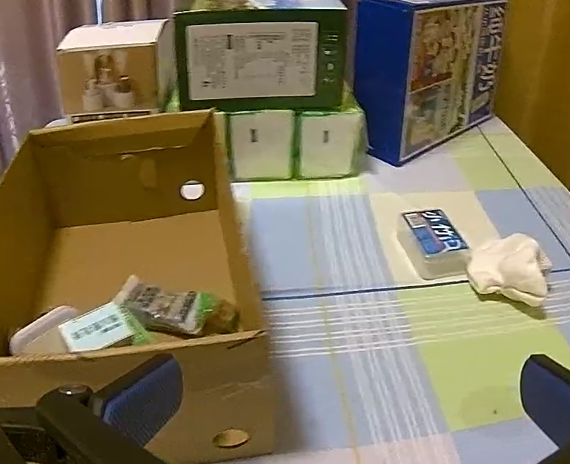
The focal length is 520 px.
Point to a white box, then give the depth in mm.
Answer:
(109, 76), 606 mm

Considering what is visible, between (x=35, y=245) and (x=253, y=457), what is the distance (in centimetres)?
31.9

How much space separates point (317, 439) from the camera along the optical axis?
1.199 feet

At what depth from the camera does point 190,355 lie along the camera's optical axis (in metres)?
0.278

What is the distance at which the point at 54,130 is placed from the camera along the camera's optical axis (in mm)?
515

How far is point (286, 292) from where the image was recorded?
0.504 metres

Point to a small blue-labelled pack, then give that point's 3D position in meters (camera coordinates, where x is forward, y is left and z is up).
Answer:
(433,243), at (0.513, -0.151, -0.012)

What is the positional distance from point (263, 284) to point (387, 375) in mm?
160

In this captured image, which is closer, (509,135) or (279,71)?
(279,71)

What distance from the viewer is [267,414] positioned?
323 mm

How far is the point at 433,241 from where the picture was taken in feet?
1.691

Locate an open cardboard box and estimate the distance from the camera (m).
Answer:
(102, 271), 0.523 m

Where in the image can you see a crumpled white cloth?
(510, 268)

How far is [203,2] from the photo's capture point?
57.8 cm

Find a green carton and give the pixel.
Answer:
(259, 55)

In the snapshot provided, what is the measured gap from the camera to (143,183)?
1.873 ft

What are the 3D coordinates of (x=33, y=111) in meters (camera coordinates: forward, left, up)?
(1.589, 0.864, 0.399)

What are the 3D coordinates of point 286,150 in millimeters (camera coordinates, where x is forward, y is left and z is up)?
(651, 0, 103)

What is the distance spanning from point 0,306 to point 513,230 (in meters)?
0.552

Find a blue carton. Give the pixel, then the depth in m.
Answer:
(430, 69), 0.656 m

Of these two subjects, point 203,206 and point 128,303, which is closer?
point 128,303

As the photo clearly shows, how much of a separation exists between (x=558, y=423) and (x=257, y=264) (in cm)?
44.6
